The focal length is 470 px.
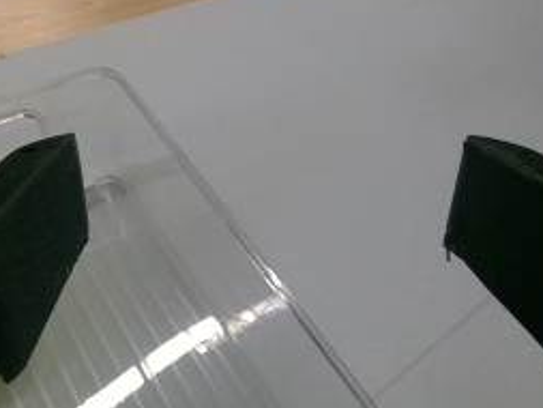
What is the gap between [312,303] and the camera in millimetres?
237

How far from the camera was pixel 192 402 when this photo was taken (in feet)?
0.647

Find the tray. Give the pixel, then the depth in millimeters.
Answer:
[213, 202], 252 millimeters

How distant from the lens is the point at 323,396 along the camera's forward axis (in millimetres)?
212

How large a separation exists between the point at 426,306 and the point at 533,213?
18.1cm

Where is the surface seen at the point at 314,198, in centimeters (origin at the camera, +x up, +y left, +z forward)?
(0.3, -2.5, 27.7)

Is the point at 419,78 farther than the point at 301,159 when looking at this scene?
Yes

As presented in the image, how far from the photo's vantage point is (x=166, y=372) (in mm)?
202

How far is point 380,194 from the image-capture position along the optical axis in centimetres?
29.0

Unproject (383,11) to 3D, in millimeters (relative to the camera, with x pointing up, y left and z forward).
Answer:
(167, -96, 411)

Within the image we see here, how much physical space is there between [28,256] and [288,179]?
21.3cm

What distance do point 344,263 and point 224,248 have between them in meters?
0.066

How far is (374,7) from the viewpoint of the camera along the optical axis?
0.411 meters

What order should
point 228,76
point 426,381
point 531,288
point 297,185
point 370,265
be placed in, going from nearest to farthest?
point 531,288 < point 426,381 < point 370,265 < point 297,185 < point 228,76

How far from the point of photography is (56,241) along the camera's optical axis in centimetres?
8.4

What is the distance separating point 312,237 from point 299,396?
0.085m

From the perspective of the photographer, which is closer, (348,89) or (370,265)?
(370,265)

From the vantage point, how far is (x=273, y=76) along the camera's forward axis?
334 millimetres
